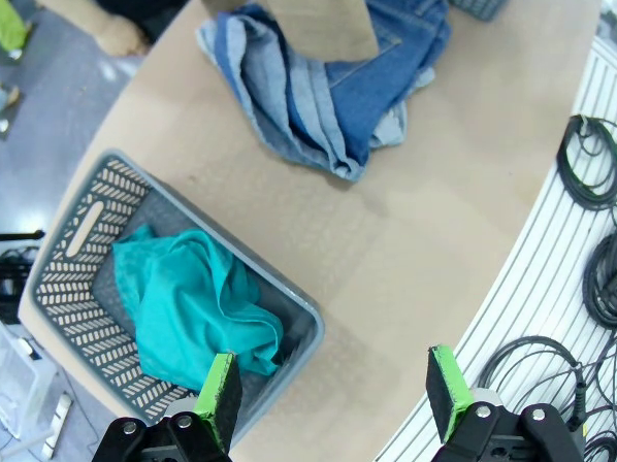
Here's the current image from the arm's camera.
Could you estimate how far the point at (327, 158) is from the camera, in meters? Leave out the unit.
0.426
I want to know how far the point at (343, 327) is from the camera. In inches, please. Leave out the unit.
17.8
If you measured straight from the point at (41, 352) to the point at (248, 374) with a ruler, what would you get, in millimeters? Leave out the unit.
1617
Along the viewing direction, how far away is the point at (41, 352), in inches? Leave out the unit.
56.1
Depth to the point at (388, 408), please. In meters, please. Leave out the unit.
0.441
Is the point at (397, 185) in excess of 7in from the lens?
Yep.
